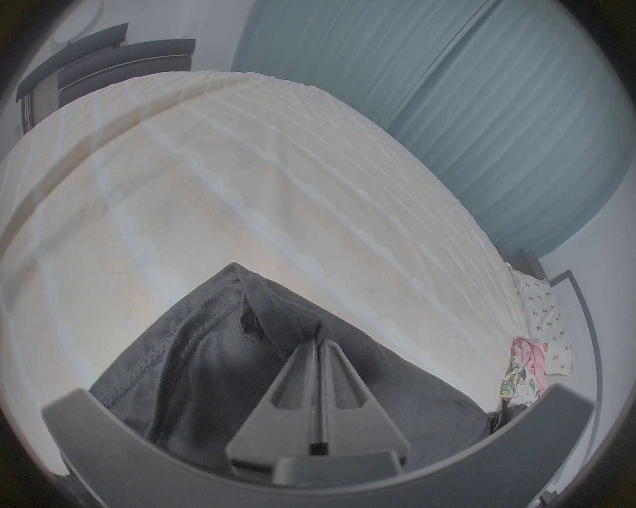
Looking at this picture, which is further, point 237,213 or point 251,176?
point 251,176

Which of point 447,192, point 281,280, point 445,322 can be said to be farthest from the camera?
point 447,192

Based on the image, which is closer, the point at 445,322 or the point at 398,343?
the point at 398,343

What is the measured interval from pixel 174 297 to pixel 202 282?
0.02 metres

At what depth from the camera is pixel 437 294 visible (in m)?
0.19

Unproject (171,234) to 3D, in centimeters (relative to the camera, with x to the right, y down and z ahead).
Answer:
(-9.6, -1.3, 9.3)

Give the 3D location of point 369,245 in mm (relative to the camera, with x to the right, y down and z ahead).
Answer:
(54, -8, 173)

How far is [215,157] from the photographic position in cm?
14.4

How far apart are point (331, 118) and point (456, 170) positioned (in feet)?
3.39

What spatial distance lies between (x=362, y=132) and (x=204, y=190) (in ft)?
1.74

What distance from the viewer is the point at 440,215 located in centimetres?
36.9

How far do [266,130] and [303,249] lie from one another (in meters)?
0.21

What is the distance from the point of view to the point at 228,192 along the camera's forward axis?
0.427 ft

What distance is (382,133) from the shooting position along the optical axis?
64.2cm

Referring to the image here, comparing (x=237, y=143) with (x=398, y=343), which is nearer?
(x=398, y=343)

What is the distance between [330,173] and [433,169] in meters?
1.19

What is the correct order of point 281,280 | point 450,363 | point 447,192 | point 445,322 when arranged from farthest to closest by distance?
point 447,192
point 445,322
point 450,363
point 281,280

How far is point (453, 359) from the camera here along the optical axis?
0.478 ft

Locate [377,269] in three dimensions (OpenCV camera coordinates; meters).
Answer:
(0.058, 0.015, 0.160)

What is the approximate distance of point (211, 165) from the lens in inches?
5.40

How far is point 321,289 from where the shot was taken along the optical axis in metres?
0.12

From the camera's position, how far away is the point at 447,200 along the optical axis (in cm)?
54.2

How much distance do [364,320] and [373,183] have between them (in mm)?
224
